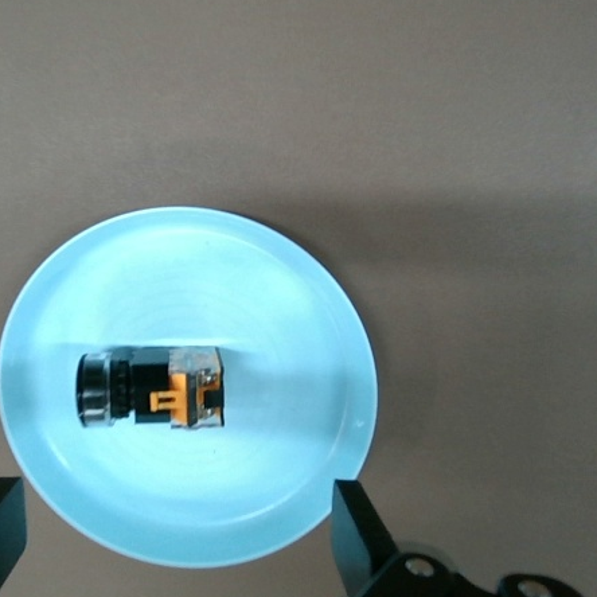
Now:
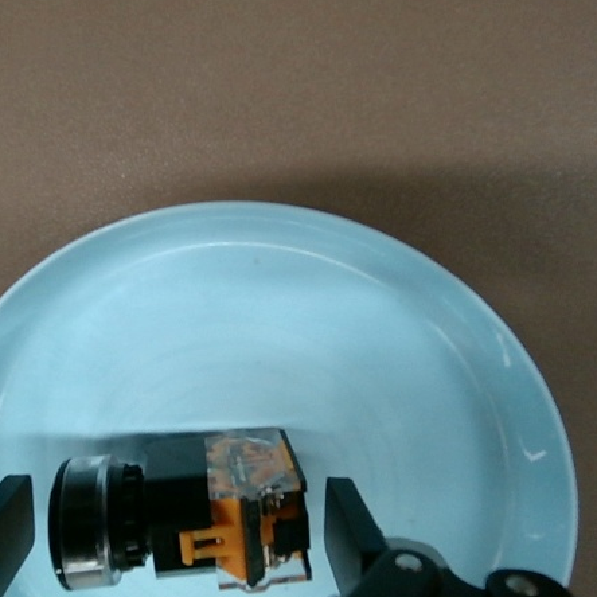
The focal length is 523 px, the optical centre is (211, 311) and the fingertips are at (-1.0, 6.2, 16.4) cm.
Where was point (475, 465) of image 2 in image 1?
[329, 379]
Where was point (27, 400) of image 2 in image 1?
[58, 320]
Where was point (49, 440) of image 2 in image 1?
[70, 345]
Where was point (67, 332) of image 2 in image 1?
[87, 280]
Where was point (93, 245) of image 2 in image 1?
[109, 227]
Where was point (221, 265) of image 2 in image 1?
[187, 244]
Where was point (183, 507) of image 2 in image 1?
[153, 378]
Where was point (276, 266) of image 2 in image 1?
[220, 247]
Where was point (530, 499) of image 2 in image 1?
[358, 402]
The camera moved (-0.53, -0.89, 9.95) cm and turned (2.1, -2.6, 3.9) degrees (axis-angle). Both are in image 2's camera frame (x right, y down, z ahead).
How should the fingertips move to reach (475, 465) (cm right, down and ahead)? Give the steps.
Match in image 1: (329, 379)
Lens distortion: small
With the camera's turn undone = (329, 379) rotated by (-2.1, 2.6, -3.9) degrees = (360, 390)
Shift in x = 360 - 475 = -115 px
Pixels from centre = 360 - 211 = 149 px
Depth = (focal length * move right - pixels from centre * move ahead) / shift = (523 * (-0.53) - 149 * 9.95) / (-115) = (-277.19 - 1482.55) / (-115) = -1759.74 / (-115) = 15.3 cm
Right of the camera = (x - centre x) * depth / focal length = (475 - 211) * 15.3 / 523 = 7.7 cm
Down from the camera = (y - centre y) * depth / focal length = (465 - 311) * 15.3 / 523 = 4.5 cm
From the fingertips = (right, down, depth) - fingertips = (7.7, 4.5, 15.3) - (-1.0, 6.2, 16.4) = (8.7, -1.7, -1.1) cm
Is that point where the fingertips would close? no
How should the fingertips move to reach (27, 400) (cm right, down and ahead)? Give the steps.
Match in image 1: (58, 320)
Lens distortion: small
With the camera's turn undone = (58, 320) rotated by (-2.1, 2.6, -3.9) degrees = (85, 348)
Shift in x = 85 - 27 = 58 px
Pixels from centre = 85 - 211 = -126 px
Depth = (focal length * move right - pixels from centre * move ahead) / shift = (523 * (-0.53) - (-126) * 9.95) / 58 = (-277.19 - (-1253.7)) / 58 = 976.51 / 58 = 16.8 cm
Right of the camera = (x - centre x) * depth / focal length = (27 - 211) * 16.8 / 523 = -5.9 cm
Down from the camera = (y - centre y) * depth / focal length = (400 - 311) * 16.8 / 523 = 2.9 cm
From the fingertips = (right, down, depth) - fingertips = (-5.9, 2.9, 16.8) - (-1.0, 6.2, 16.4) = (-4.9, -3.3, 0.4) cm
Is that point where the fingertips would close? no
